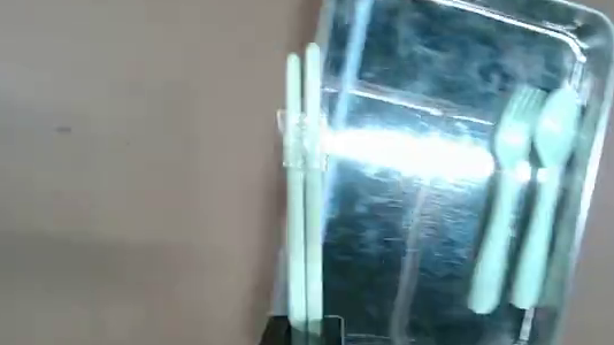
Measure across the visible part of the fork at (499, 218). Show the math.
Physical size ≈ 16.3 cm
Opposite edges: (482, 313), (524, 85)
Apparent size = sqrt((524 - 482)^2 + (313 - 85)^2) = 232 px
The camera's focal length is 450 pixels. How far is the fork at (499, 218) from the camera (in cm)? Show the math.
Depth = focal length * physical size / apparent size = 450 * 16.3 / 232 = 31.6 cm
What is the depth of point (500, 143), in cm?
30.9
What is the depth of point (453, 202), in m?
0.306
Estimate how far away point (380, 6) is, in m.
0.279
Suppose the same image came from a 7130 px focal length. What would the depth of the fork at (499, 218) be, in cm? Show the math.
Depth = focal length * physical size / apparent size = 7130 * 16.3 / 232 = 500.9 cm
